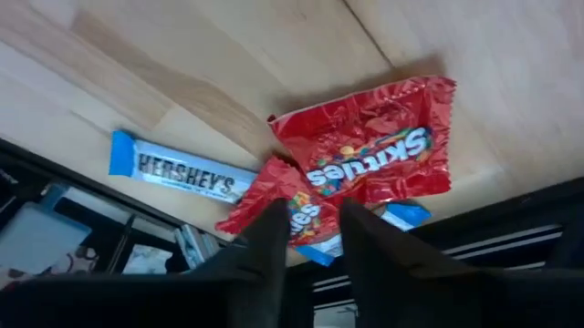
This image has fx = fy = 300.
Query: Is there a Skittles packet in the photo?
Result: Yes, there is a Skittles packet on the table.
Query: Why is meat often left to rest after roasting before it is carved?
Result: Resting helps the meat keep more of its juices when it is cut.
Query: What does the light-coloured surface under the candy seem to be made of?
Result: Wood
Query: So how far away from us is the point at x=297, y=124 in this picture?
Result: Its depth is about 150 millimeters.
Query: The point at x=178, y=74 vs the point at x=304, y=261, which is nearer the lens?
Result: The point at x=178, y=74 is closer to the camera.
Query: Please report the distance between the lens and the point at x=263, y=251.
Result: It's roughly 66 millimeters from the lens.
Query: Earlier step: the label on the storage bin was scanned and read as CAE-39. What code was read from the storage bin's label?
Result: CAE-39
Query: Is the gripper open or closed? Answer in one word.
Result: Open
